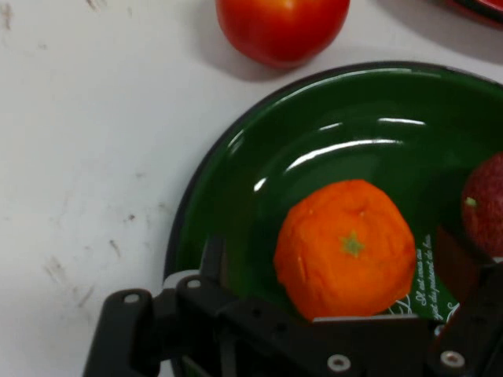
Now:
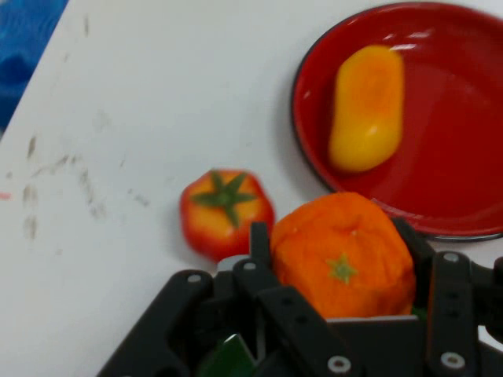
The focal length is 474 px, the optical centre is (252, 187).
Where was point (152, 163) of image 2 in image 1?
out of view
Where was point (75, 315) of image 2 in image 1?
[67, 122]
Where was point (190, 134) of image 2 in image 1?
out of view
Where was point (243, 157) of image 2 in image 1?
out of view
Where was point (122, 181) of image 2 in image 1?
out of view
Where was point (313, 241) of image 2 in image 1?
moved
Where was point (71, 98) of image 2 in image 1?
out of view
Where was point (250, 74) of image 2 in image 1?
out of view
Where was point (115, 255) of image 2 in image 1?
[119, 54]
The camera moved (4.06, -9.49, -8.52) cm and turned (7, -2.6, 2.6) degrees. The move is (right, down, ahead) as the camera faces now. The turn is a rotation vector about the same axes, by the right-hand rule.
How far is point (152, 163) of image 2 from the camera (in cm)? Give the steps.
In image 1: out of view, so can't triangulate
Estimated depth ≈ 42.4 cm
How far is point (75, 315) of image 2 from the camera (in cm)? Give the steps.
In image 1: (67, 122)
Lens distortion: small
Corrected for the turn = (67, 122) rotated by (-7, 2.6, -2.6) degrees = (91, 189)
Disparity in y = 189 - 315 = -126 px
Pixels from centre = 189 - 187 = 2 px
Depth = (focal length · move down - pixels from centre · move ahead) / disparity = (474 · (-9.49) - 2 · (-8.52)) / (-126) = (-4498.26 - (-17.04)) / (-126) = -4481.22 / (-126) = 35.6 cm
